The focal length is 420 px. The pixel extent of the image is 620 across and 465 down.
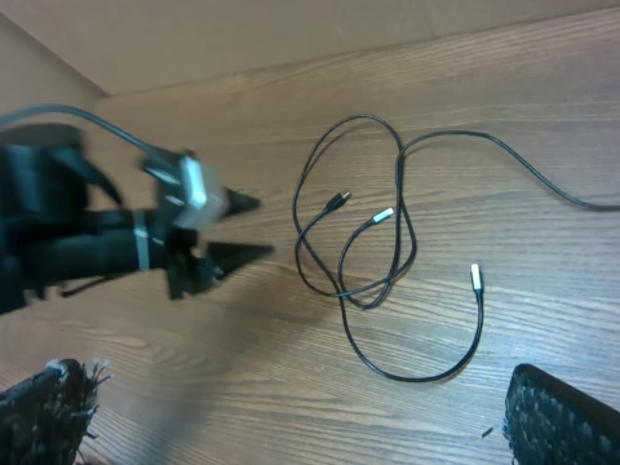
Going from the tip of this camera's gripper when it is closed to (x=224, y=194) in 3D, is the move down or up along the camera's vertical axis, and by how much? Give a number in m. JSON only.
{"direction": "up", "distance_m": 0.071}

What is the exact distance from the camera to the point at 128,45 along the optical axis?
2.778 feet

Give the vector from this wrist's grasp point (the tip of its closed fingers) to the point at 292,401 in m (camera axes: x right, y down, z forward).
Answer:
(-0.022, 0.188, 0.458)

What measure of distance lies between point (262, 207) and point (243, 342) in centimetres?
21.7

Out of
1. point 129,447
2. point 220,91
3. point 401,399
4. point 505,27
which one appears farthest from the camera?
point 220,91

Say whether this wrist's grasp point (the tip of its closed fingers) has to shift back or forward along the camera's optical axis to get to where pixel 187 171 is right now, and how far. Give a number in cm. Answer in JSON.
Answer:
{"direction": "forward", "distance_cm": 21.5}

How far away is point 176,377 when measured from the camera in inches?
25.82

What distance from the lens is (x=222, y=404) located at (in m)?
0.599

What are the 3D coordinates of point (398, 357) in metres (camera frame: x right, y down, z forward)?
(0.107, 0.151, 0.508)

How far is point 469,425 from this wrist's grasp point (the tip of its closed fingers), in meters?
0.430

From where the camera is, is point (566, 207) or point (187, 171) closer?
point (187, 171)

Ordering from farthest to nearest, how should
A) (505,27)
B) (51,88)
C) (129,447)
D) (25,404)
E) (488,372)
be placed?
(51,88) → (129,447) → (505,27) → (488,372) → (25,404)

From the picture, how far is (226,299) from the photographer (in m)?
0.661

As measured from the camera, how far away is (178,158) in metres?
0.318

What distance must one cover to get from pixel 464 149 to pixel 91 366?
727mm

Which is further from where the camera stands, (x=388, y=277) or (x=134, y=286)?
(x=134, y=286)

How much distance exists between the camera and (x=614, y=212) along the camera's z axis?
453 millimetres

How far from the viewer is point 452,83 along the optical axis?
60.0 cm

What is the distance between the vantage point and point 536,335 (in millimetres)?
449

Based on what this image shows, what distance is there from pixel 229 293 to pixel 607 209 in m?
0.511

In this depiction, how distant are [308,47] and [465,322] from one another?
20.61 inches

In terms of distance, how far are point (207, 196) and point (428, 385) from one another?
1.113 feet

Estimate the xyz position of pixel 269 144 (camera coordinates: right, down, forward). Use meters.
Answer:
(-0.071, -0.155, 0.731)

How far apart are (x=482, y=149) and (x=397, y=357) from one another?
289mm

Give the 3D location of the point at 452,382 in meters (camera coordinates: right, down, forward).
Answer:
(0.160, 0.169, 0.471)

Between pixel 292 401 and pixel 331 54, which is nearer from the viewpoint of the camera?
pixel 292 401

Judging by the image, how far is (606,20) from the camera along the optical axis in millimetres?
527
